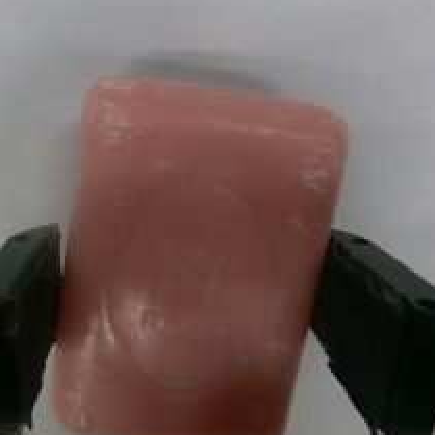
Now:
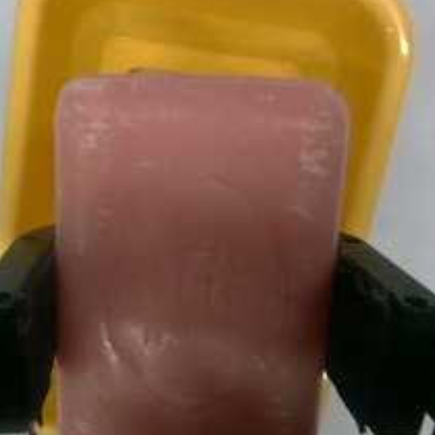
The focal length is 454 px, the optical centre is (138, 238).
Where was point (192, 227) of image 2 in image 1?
moved
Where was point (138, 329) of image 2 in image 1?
moved
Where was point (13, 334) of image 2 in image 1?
on the gripper
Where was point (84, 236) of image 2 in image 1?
moved
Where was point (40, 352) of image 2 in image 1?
on the gripper
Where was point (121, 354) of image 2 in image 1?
moved
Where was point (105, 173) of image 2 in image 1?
moved
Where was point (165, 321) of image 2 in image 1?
moved
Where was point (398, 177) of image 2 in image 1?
out of view
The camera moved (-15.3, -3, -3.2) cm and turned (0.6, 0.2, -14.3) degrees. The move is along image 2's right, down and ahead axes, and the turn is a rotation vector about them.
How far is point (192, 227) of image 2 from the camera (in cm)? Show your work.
Same point in image 1: it moved, so can't triangulate
Depth ~ 7.0 cm
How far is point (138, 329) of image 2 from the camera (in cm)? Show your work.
Same point in image 1: it moved, so can't triangulate
Depth ~ 7.4 cm
